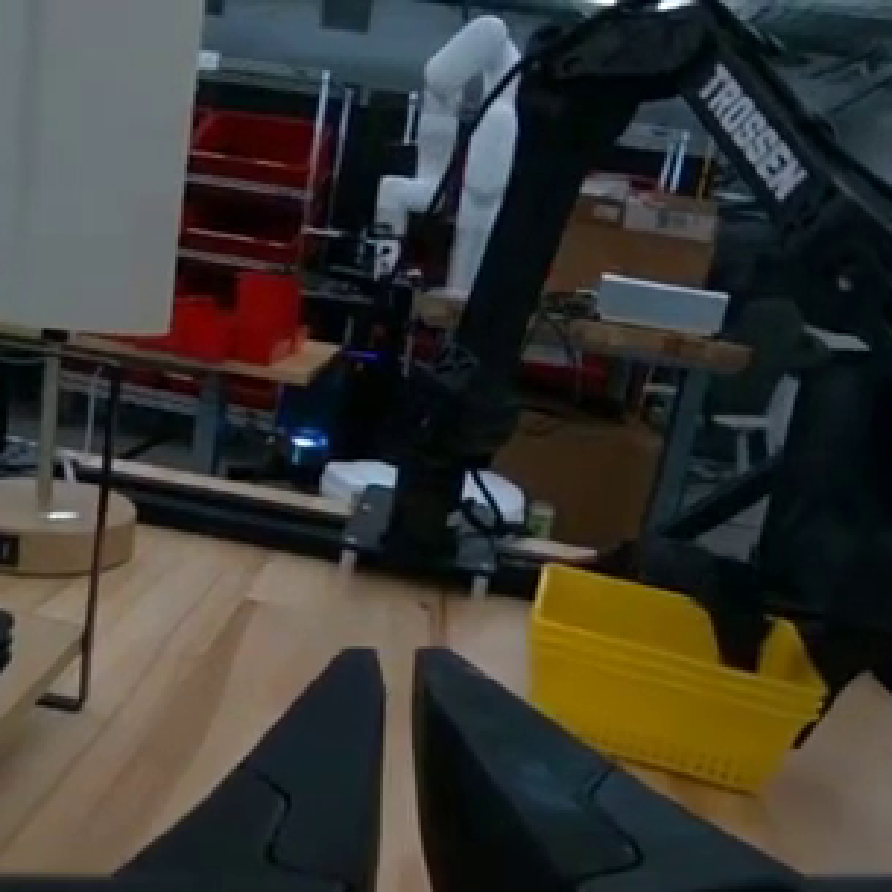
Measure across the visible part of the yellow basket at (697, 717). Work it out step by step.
Actual span ≈ 15.3 cm
Edge pixels: (533, 647), (813, 719)
Span in the image = √((813 − 533)² + (719 − 647)²) = 289 px
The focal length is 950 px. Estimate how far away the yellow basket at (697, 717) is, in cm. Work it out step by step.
Depth = focal length × actual span ÷ span in the image = 950 × 15.3 ÷ 289 = 50.3 cm
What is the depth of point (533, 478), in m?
2.547
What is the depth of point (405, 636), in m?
0.654
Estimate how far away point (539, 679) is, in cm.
55.0
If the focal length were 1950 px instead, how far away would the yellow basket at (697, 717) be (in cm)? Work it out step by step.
Depth = focal length × actual span ÷ span in the image = 1950 × 15.3 ÷ 289 = 103.2 cm
